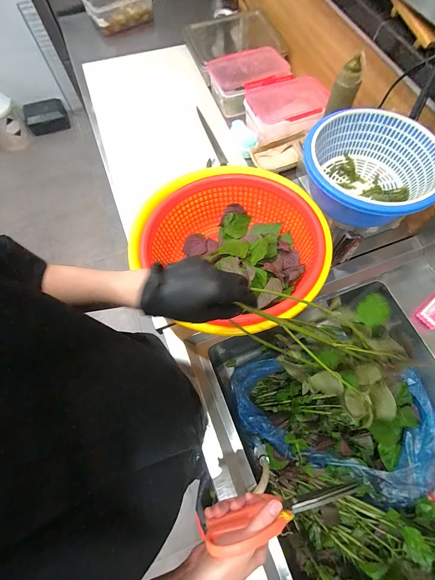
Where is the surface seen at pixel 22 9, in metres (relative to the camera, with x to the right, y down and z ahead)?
(-1.266, -1.824, 1.890)

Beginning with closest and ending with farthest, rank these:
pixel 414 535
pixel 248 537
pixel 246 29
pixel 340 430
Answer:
pixel 248 537, pixel 414 535, pixel 340 430, pixel 246 29

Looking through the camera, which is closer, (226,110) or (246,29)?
(226,110)

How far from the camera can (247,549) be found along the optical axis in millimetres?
264

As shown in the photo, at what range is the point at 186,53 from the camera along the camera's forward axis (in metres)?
1.11

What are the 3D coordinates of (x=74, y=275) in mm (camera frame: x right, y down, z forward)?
(-181, -16, 337)

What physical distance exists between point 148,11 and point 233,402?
5.524 ft

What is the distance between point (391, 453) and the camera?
2.020 ft

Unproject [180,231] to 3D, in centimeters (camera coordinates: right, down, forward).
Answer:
(-9.4, -14.9, 69.1)

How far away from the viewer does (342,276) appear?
2.194ft

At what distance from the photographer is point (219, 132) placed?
0.97 metres

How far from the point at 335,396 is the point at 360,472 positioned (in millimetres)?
183

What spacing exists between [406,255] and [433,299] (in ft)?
0.46

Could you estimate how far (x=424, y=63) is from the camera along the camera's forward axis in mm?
562

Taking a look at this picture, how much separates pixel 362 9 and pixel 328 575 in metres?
1.74

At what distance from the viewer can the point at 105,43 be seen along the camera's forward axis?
1.29m

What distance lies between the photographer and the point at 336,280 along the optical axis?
0.66 metres

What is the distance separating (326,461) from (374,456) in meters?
0.14

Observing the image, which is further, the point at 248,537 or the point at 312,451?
the point at 312,451

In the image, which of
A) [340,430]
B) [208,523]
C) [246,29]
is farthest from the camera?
[246,29]

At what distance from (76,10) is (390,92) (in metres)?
1.51

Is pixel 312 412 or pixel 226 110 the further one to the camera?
pixel 226 110

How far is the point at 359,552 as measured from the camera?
52.2cm
